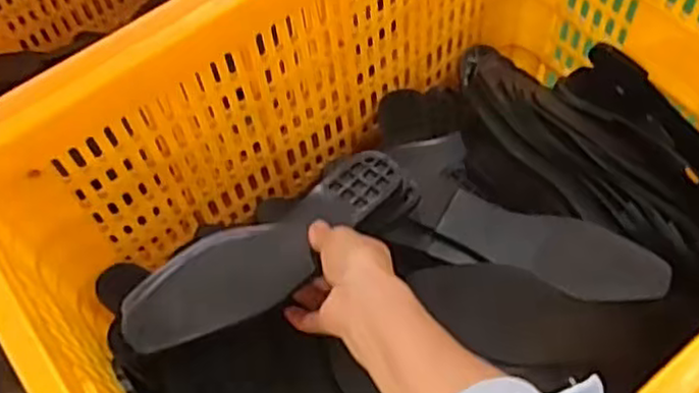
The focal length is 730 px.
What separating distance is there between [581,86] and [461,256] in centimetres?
29.8

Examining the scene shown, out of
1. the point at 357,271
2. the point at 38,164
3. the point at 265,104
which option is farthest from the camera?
the point at 265,104

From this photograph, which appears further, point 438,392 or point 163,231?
point 163,231

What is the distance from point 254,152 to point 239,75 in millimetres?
101

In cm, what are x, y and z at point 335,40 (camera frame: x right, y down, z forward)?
(-1.2, -14.1, 66.4)

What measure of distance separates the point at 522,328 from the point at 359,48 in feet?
0.976

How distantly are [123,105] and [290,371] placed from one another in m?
0.258

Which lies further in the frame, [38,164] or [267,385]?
[267,385]

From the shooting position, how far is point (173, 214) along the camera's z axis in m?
0.713

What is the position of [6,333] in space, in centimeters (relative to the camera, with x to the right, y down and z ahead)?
(-20.3, 8.1, 43.4)

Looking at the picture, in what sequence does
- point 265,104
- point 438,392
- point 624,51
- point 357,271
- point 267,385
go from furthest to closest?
point 624,51, point 265,104, point 267,385, point 357,271, point 438,392

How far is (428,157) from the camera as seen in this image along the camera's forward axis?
0.744m

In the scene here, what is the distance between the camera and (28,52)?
1.014 m

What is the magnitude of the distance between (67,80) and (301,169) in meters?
0.288

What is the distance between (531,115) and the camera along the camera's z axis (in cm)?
71.8

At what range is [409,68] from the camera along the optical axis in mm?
791

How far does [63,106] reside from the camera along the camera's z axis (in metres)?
0.550

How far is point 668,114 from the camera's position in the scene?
73.5 cm

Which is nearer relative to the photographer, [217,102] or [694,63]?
[217,102]

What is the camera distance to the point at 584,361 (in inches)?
24.53

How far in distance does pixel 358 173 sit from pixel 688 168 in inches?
12.88

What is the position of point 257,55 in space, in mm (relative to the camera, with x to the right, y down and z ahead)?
(-79, -121, 630)

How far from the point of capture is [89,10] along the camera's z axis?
1.027 meters
